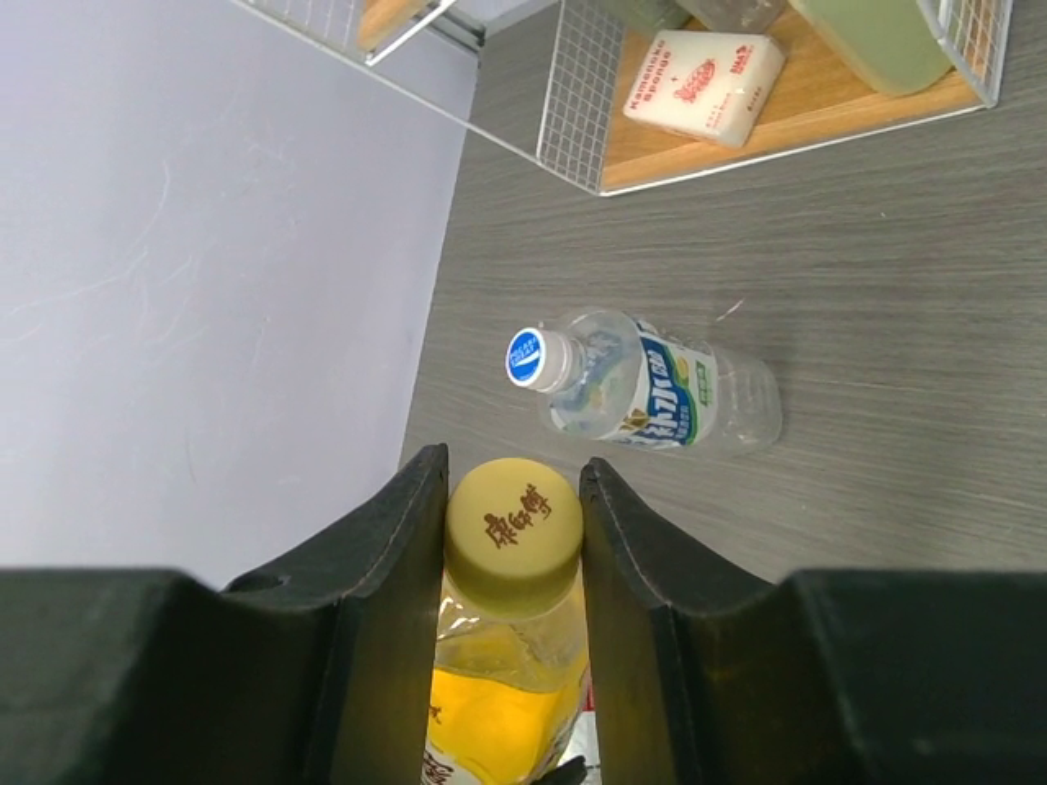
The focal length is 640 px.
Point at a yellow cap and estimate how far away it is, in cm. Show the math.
Position in the image: (514, 511)
Edges: (513, 458), (513, 617)
Size in pixels = 617 - 458 = 159 px
Physical size ≈ 3.2 cm
Depth = focal length * physical size / size in pixels = 640 * 3.2 / 159 = 12.9 cm
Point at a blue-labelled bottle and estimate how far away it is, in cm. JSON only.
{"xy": [609, 376], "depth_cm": 32.0}
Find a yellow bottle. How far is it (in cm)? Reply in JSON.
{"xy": [511, 674], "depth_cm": 16.3}
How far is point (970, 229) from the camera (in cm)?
34.8
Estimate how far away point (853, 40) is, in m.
0.337
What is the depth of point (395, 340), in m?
0.834
